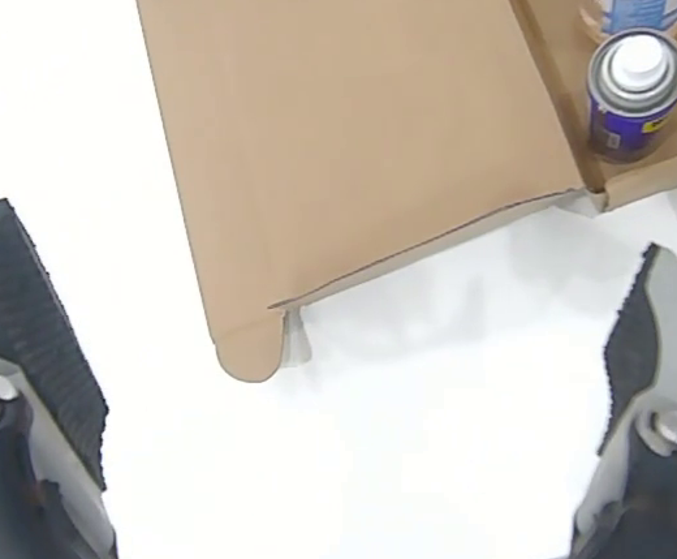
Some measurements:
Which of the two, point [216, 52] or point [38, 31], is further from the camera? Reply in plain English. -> Point [38, 31] lies farther out.
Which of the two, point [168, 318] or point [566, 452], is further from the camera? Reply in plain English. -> Point [168, 318] lies farther out.
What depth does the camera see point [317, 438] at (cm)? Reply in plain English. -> Looks like 42.7 cm.
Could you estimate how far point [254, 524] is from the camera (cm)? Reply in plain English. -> That's 44.0 cm.
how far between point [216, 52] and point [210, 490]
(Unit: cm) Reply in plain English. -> Roughly 31.8 cm.
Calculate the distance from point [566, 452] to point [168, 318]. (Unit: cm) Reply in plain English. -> It comes to 29.1 cm.
